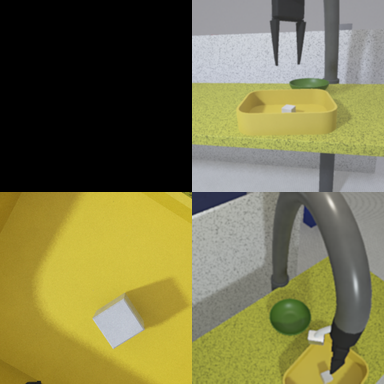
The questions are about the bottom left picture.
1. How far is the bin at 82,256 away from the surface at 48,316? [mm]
About 64 millimeters.
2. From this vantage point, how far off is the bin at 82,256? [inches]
About 11 inches.
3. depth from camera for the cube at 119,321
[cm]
About 25 centimeters.
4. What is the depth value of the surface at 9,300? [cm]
About 29 centimeters.
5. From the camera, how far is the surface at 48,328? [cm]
About 29 centimeters.
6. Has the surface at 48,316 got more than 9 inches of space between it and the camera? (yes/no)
Yes.
